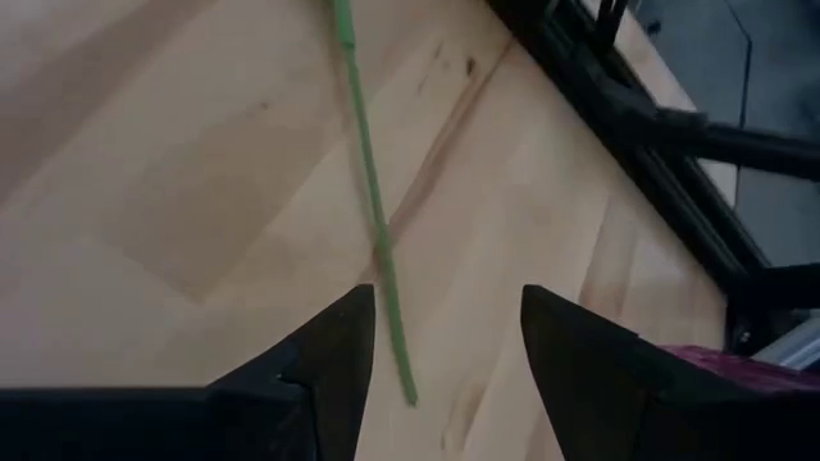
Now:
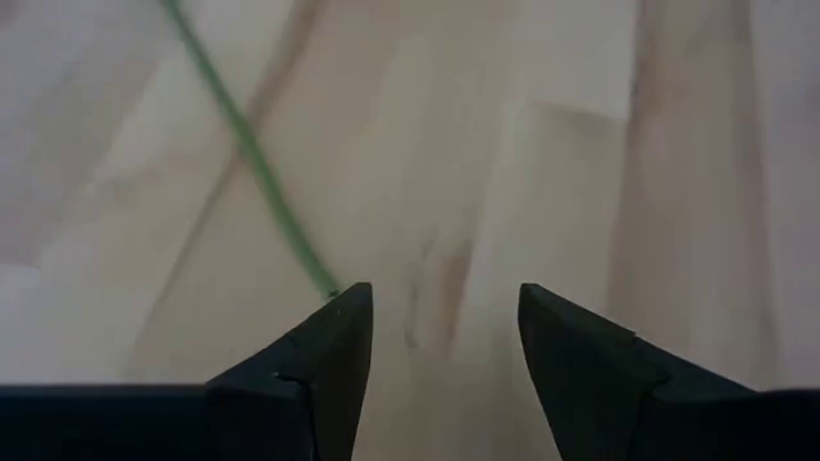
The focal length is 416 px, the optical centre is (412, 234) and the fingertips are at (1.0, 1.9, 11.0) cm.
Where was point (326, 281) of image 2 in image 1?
[410, 391]
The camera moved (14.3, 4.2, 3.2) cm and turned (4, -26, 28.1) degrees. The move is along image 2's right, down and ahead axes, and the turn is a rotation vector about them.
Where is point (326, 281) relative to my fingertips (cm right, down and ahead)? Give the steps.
Same point in image 1: (410, 391)
Lens distortion: small
Without the rotation = (410, 391) rotated by (-4, 26, -28.1) degrees = (710, 380)
Parallax in x = 710 - 326 = 384 px
Pixels from centre = 710 - 412 = 298 px
Depth = (focal length * move right - pixels from centre * move ahead) / parallax = (416 * 14.3 - 298 * 3.2) / 384 = (5948.8 - 953.6) / 384 = 4995.2 / 384 = 13.0 cm
Right of the camera = (x - centre x) * depth / focal length = (326 - 412) * 13.0 / 416 = -2.7 cm
Down from the camera = (y - centre y) * depth / focal length = (281 - 234) * 13.0 / 416 = 1.5 cm
Offset = (right, down, depth) - fingertips = (-2.7, 1.5, 13.0) - (1.0, 1.9, 11.0) = (-3.7, -0.4, 2.0) cm
Is that point where the fingertips would close? no
